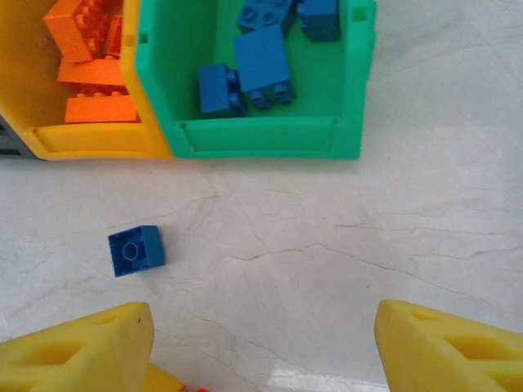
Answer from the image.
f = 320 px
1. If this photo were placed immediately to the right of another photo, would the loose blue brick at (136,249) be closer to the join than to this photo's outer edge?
yes
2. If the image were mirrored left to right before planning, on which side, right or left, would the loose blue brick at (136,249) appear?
right
